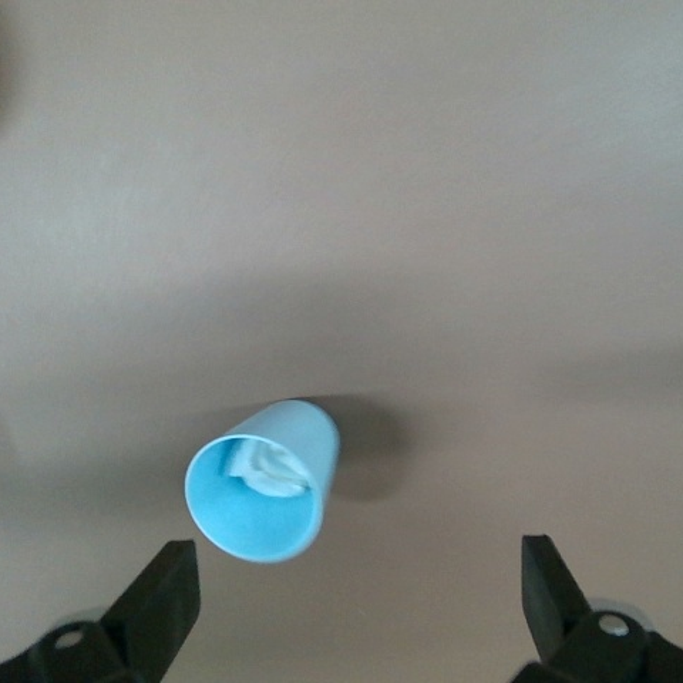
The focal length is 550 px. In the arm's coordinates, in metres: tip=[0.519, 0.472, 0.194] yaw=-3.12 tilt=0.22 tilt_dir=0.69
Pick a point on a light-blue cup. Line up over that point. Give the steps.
Light-blue cup: pixel (258, 483)
Spot straight below the gripper: (430, 363)
Gap right in the picture ≈ -0.101 m
Gap up in the picture ≈ -0.066 m
Picture right, in the arm's axes = (cos(yaw), sin(yaw)) = (cos(-3.12), sin(-3.12)) = (-1.000, -0.022)
Picture up, in the arm's axes = (-sin(yaw), cos(yaw)) = (0.022, -1.000)
Move = gap right × picture right + gap up × picture up = -0.101 × (-1.000, -0.022) + (-0.066) × (0.022, -1.000) = (0.100, 0.068) m
Goal = tip + move = (0.519, 0.472) + (0.100, 0.068) = (0.619, 0.540) m
Length of the move = √(0.100² + 0.068²) = 0.121 m
Lined up to begin with (within 0.02 m)? 0.121 ≥ 0.02, so no
